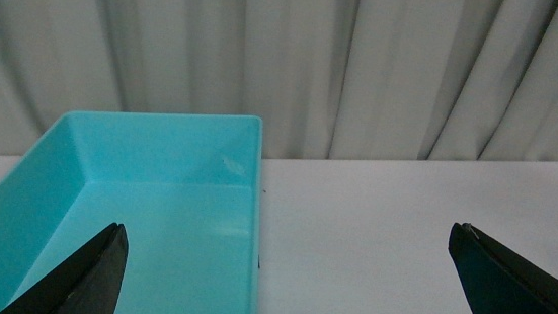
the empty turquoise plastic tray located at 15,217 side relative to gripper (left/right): Left
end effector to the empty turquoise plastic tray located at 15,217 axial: 22.4 centimeters
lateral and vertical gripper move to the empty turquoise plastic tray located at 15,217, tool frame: 23.3 centimeters left; 19.0 centimeters down
